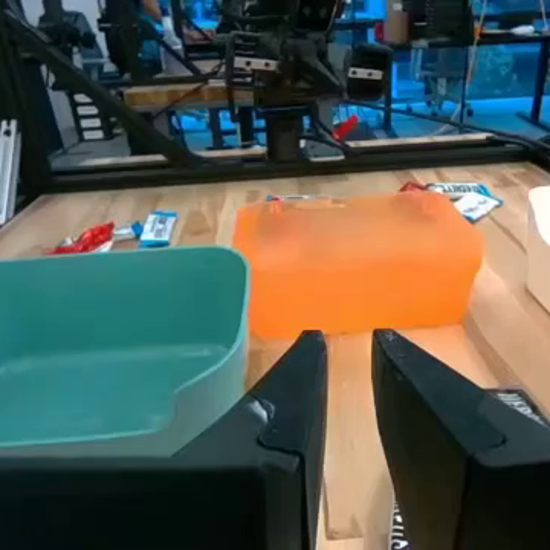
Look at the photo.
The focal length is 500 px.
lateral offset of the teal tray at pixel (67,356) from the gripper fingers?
Left 187 millimeters.

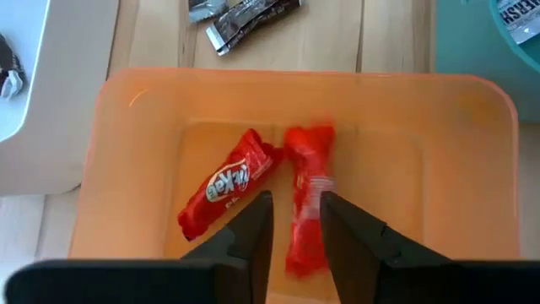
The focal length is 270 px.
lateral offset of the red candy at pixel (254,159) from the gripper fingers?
Left 21 millimeters.

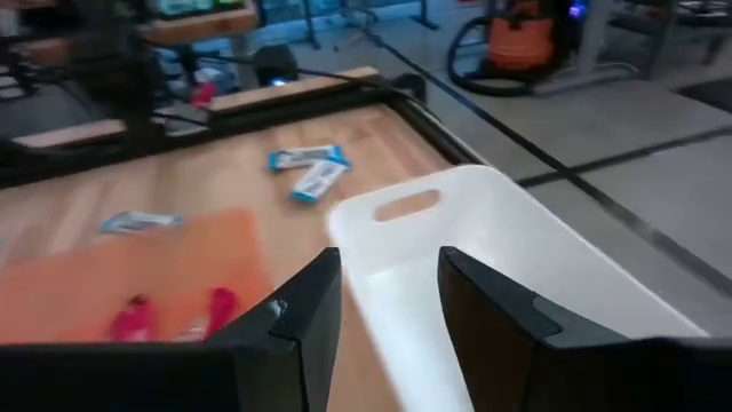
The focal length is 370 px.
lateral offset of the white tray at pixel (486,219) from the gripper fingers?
Right 89 millimeters.

